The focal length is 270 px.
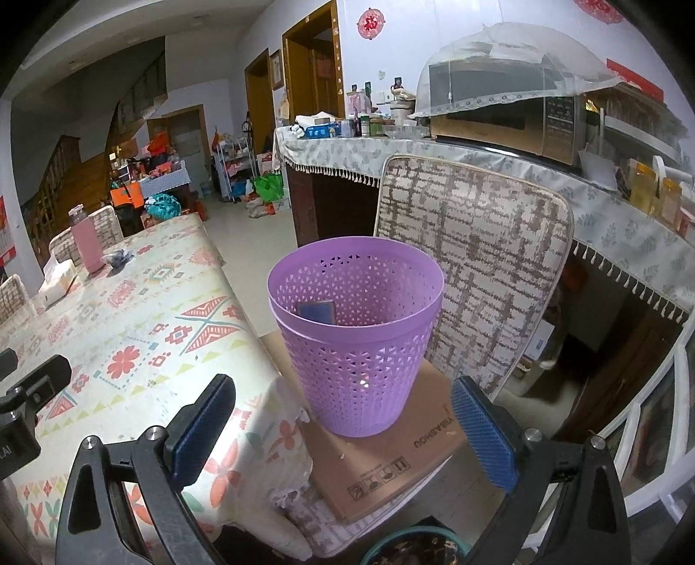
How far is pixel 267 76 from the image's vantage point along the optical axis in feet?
8.964

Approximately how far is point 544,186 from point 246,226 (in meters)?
2.808

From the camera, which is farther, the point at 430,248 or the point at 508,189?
the point at 430,248

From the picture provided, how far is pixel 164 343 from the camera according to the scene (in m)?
0.260

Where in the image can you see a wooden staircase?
[57,174]

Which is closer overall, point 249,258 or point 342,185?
point 342,185

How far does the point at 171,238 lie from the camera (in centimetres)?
55.1

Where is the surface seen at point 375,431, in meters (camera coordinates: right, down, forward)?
(0.052, 0.210, 0.387)

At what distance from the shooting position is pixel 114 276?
43.3cm

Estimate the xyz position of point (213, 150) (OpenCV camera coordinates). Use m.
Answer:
(-2.278, -2.628, 3.752)

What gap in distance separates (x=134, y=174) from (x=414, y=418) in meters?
3.542

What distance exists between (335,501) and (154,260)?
56.6 cm

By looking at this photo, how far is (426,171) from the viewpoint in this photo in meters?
0.461

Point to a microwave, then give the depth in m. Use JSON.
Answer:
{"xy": [512, 126], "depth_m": 0.521}

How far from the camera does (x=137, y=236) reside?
642mm

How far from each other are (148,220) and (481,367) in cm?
294.8

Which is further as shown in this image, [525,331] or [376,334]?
[525,331]

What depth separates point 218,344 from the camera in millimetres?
256

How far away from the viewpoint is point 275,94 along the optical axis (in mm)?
2314
